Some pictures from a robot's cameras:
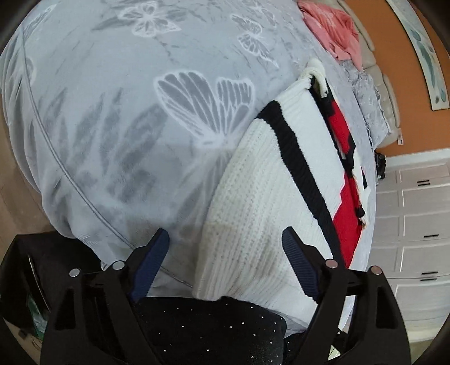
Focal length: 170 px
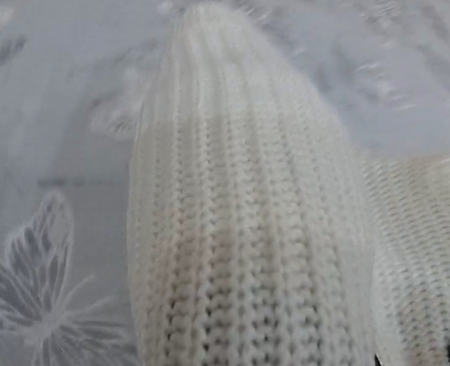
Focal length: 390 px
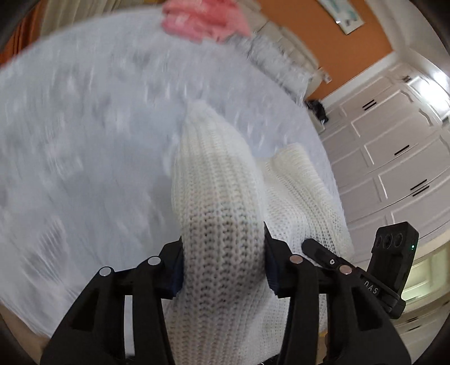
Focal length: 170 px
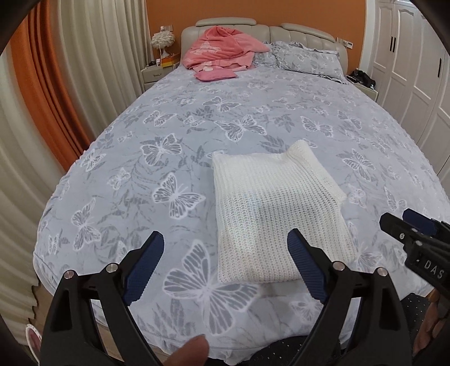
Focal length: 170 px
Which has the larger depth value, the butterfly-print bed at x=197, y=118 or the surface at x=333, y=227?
butterfly-print bed at x=197, y=118
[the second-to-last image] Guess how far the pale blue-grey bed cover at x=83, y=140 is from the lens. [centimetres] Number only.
22
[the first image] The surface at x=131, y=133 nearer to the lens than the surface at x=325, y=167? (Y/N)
Y
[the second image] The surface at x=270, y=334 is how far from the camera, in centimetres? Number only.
8
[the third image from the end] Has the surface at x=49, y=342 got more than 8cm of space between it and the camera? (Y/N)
Y
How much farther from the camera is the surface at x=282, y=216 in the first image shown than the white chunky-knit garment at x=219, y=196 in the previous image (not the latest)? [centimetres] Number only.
7
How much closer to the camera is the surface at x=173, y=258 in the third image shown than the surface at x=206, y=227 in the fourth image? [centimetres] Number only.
24
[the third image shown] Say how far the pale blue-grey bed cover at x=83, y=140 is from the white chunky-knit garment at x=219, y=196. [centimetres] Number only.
28
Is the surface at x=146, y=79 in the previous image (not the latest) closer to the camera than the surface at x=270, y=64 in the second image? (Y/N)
N
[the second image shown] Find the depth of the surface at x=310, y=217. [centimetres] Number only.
9
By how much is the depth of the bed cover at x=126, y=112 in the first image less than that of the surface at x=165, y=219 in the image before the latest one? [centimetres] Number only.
17
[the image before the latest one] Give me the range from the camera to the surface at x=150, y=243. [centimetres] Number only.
23
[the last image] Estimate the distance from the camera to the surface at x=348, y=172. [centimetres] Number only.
40
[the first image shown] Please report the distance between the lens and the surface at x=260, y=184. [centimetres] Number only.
16
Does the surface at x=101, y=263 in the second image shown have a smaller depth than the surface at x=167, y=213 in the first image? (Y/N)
N
